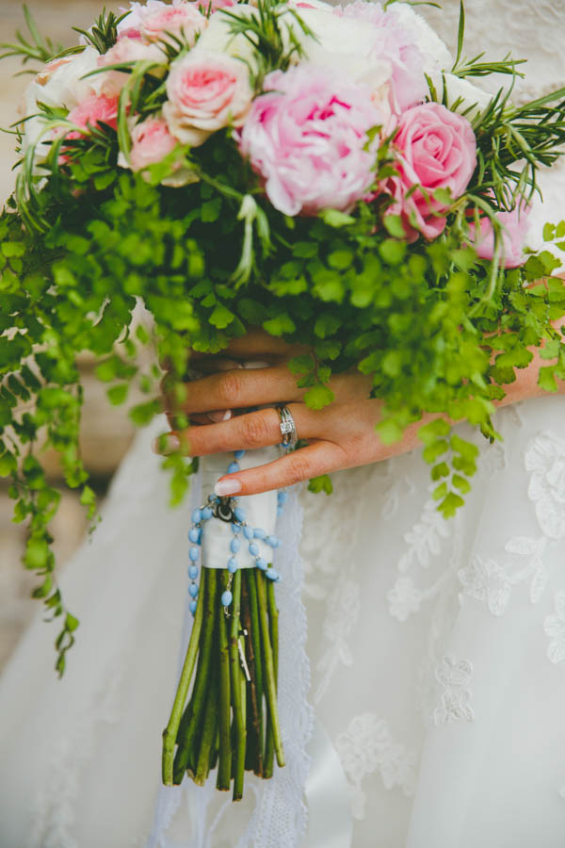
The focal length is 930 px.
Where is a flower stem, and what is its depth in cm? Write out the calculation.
Position in the image: (237, 692)
Opposite edges: (235, 573), (239, 799)
Size in pixels = sqrt((239 - 235)**2 + (799 - 573)**2) = 226 px
Actual size ~ 11.4 cm
Distance from the camera = focal length * actual size / size in pixels = 930 * 11.4 / 226 = 46.9 cm
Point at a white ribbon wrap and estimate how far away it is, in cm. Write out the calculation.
Position in the image: (249, 503)
Opposite edges: (226, 567), (247, 450)
Size in pixels = sqrt((247 - 226)**2 + (567 - 450)**2) = 119 px
Actual size ~ 6.4 cm
Distance from the camera = focal length * actual size / size in pixels = 930 * 6.4 / 119 = 50.0 cm
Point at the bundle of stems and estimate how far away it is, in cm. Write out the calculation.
Position in the image: (228, 685)
Opposite edges: (217, 787), (245, 568)
Size in pixels = sqrt((245 - 217)**2 + (787 - 568)**2) = 221 px
Actual size ~ 11.4 cm
Distance from the camera = focal length * actual size / size in pixels = 930 * 11.4 / 221 = 48.0 cm
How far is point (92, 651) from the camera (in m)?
0.652
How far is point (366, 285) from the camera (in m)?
0.374
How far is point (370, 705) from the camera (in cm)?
52.9
